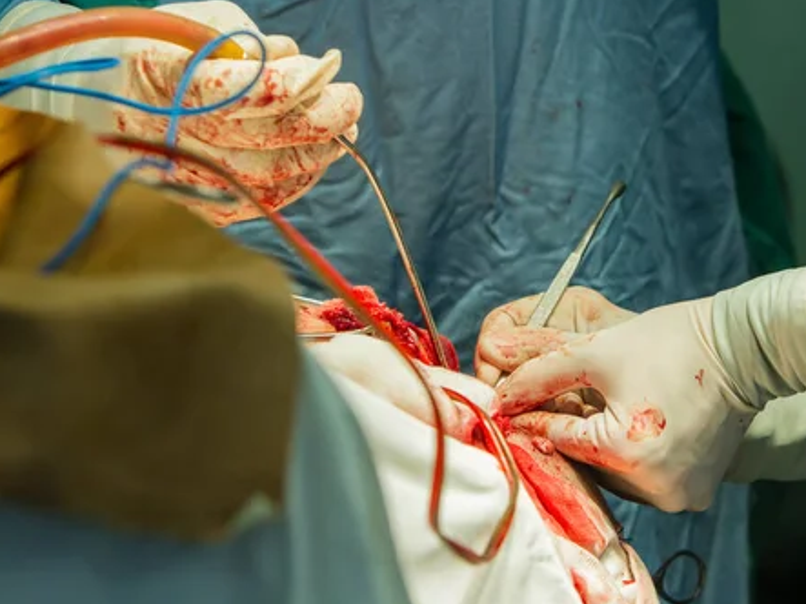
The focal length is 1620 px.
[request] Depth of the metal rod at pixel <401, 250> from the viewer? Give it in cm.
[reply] 88.1 cm.
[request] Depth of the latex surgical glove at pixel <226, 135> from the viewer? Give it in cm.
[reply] 77.7 cm.
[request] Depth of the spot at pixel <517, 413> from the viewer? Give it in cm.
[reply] 88.4 cm.
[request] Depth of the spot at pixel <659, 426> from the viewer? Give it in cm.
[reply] 85.4 cm.
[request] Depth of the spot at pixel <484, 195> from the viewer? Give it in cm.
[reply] 103.5 cm.
